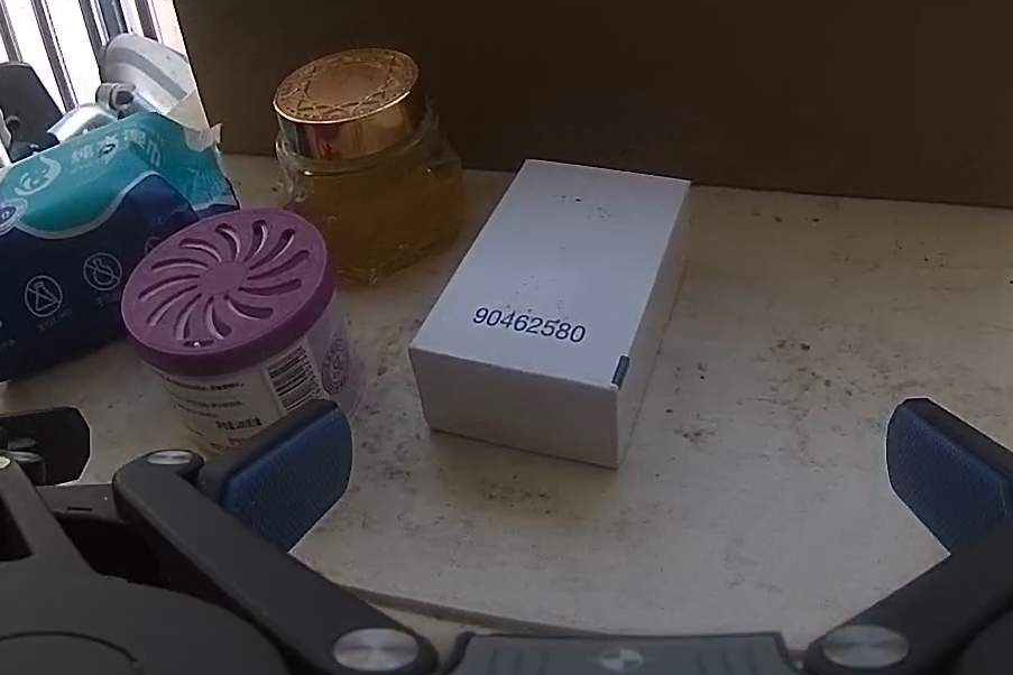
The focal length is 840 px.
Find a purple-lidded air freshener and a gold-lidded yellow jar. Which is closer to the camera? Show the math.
Purple-lidded air freshener: pixel (232, 310), depth: about 21.6 cm
Gold-lidded yellow jar: pixel (369, 167), depth: about 27.9 cm
Comparison: 21.6 < 27.9
Closer: purple-lidded air freshener
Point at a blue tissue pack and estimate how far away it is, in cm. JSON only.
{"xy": [45, 238], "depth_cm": 24.1}
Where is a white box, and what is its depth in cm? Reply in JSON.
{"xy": [537, 344], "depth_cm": 22.4}
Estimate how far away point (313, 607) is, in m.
0.06
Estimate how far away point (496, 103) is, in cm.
33.4
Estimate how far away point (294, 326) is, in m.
0.21
